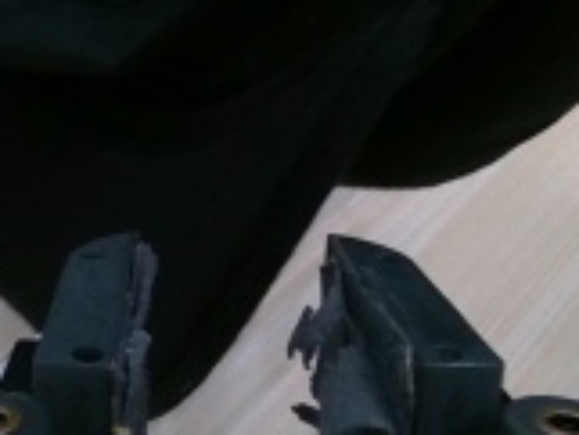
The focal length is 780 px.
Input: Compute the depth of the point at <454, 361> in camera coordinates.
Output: 79 mm
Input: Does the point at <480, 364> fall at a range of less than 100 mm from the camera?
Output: Yes
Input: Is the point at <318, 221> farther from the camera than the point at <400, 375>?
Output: Yes
